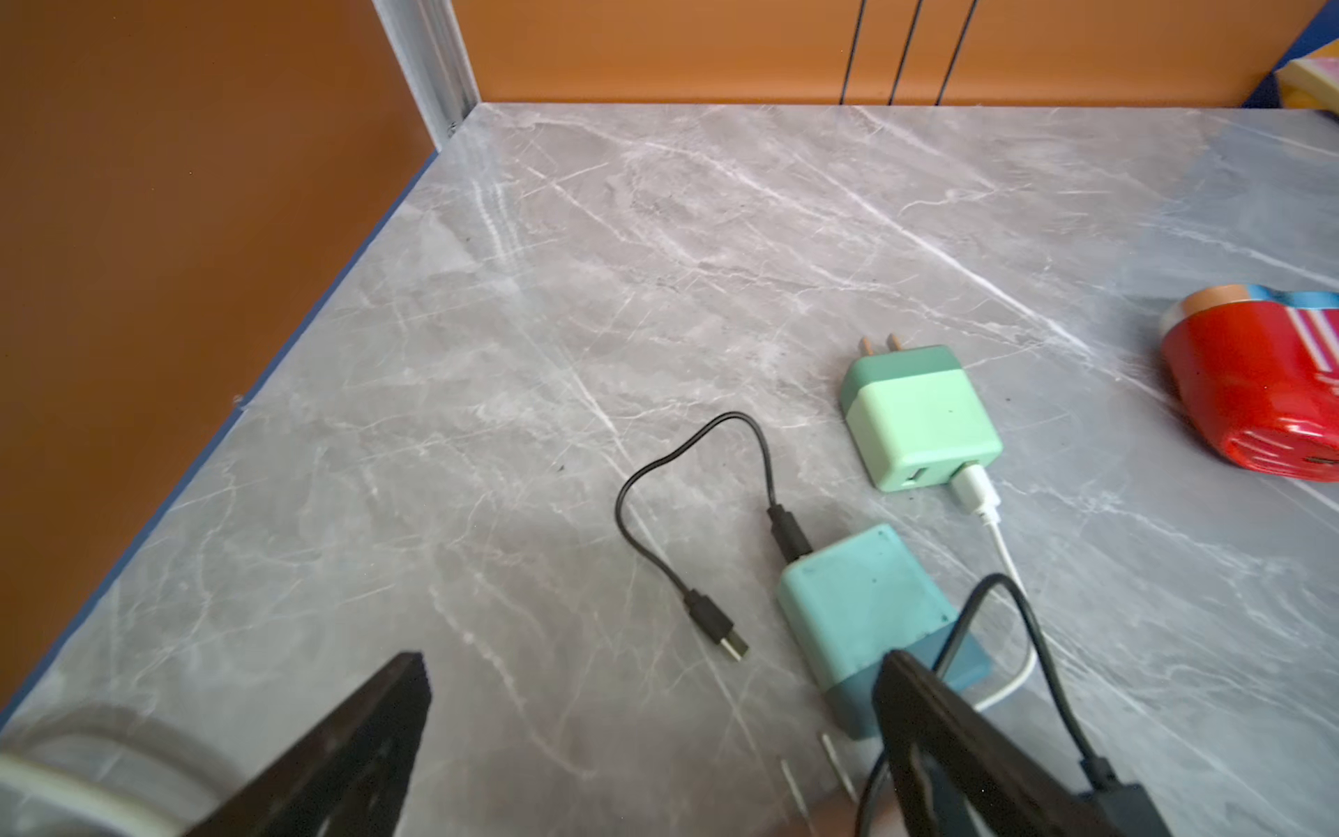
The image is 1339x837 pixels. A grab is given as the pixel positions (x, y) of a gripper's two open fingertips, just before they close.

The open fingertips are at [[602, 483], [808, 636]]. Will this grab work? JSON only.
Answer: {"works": false, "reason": "slips"}

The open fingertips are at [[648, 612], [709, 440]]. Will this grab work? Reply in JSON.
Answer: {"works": true}

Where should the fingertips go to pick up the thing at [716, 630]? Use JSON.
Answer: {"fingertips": [[672, 440], [692, 676]]}

